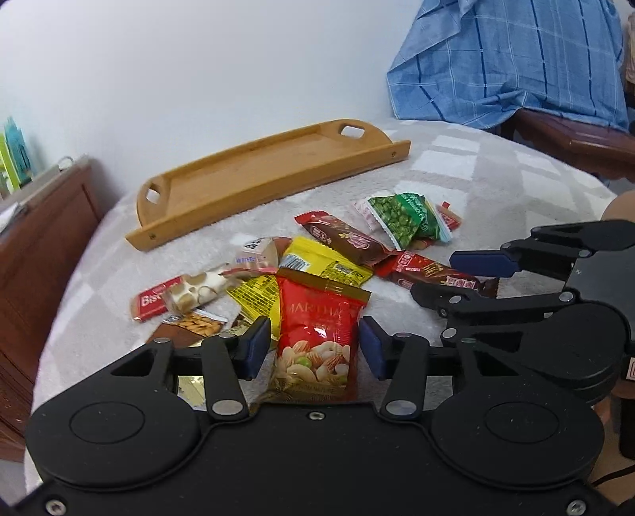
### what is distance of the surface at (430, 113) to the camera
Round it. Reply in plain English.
The estimated depth of the surface at (430, 113) from the camera is 65 cm.

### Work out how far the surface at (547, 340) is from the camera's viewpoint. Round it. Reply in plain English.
In camera coordinates, the surface at (547, 340) has a depth of 8 cm.

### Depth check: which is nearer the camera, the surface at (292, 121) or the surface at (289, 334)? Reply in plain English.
Looking at the surface at (292, 121) and the surface at (289, 334), the camera sits closer to the surface at (289, 334).

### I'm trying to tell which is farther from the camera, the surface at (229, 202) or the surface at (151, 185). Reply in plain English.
Checking the surface at (229, 202) against the surface at (151, 185), the farther from the camera turns out to be the surface at (151, 185).

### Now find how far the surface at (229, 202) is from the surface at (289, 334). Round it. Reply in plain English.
A string stretched from the surface at (289, 334) to the surface at (229, 202) would measure 22 cm.

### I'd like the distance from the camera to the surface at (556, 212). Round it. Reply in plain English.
From the lens, the surface at (556, 212) is about 25 cm away.

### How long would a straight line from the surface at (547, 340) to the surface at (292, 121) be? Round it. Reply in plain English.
In the real scene, the surface at (547, 340) and the surface at (292, 121) are separated by 73 cm, point to point.

